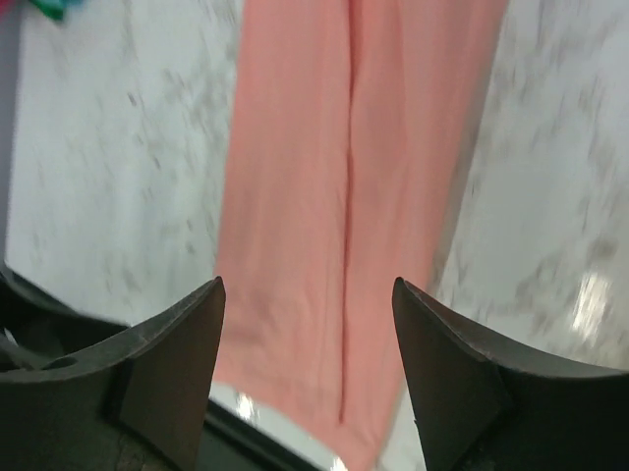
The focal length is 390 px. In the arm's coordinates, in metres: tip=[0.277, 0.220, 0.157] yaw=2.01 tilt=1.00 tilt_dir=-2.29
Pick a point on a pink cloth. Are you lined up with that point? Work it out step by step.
Pink cloth: at (357, 90)
Where the gripper would land, going straight down: (412, 267)
Offset right in the image ≈ -0.036 m
Offset up in the image ≈ 0.128 m
Image right, in the arm's axes = (cos(yaw), sin(yaw)) = (cos(2.01), sin(2.01)) = (-0.425, 0.905)
Image up, in the arm's axes = (-sin(yaw), cos(yaw)) = (-0.905, -0.425)
Move = offset right × image right + offset up × image up = -0.036 × (-0.425, 0.905) + 0.128 × (-0.905, -0.425) = (-0.101, -0.087) m
New position = tip + move = (0.277, 0.220) + (-0.101, -0.087) = (0.176, 0.133) m
Length of the move = √((-0.101)² + (-0.087)²) = 0.133 m
Lined up (within 0.02 m)? 0.133 ≥ 0.02, so no
